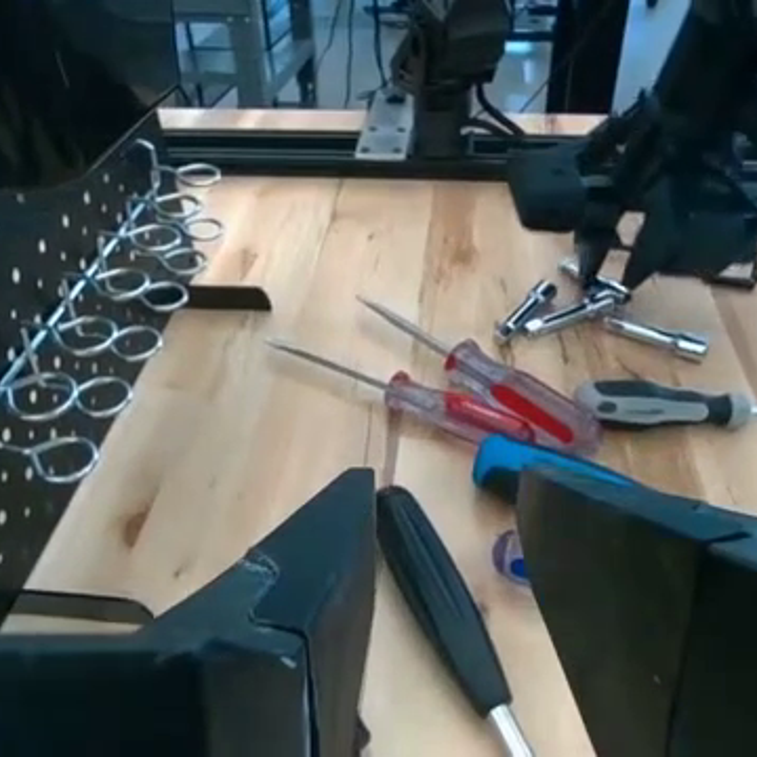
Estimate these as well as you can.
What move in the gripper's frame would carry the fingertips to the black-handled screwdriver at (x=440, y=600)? Right: 1.0 cm, then down: 14.3 cm, then forward: 16.2 cm
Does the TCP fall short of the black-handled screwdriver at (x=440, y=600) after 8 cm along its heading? Yes
